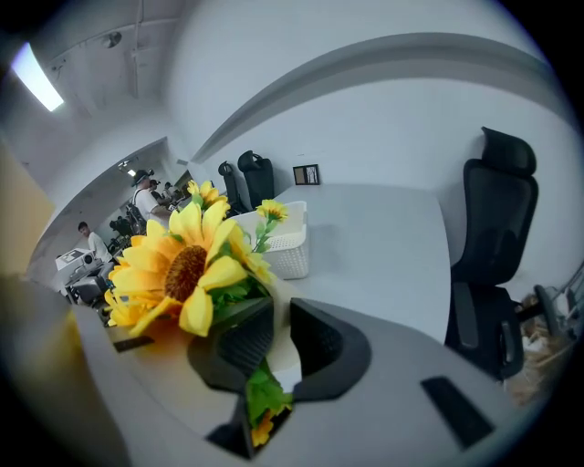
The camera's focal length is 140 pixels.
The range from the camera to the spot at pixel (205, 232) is 3.8 inches.
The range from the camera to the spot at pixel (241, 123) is 41.3 inches.
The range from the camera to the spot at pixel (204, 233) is 3.8 inches.
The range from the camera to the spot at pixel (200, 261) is 3.6 inches.
